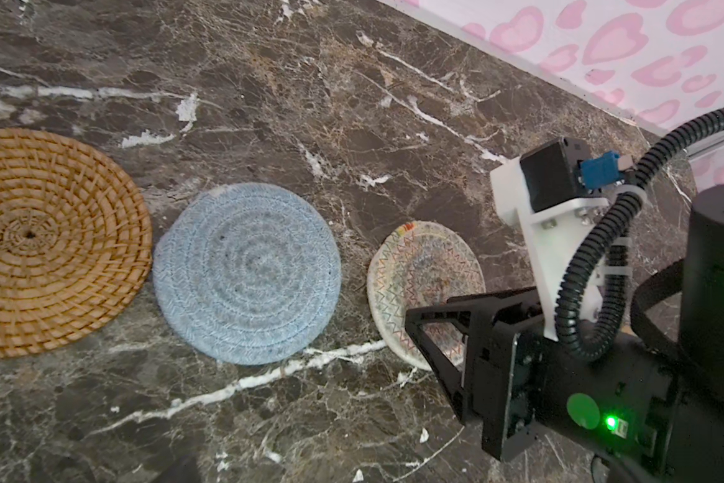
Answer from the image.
the grey-blue coaster @ (247, 259) est. width: 10.3 cm
estimated depth of the woven orange-tan round coaster @ (2, 248): 19.5 cm
depth reading for the grey-blue coaster @ (247, 259): 25.1 cm
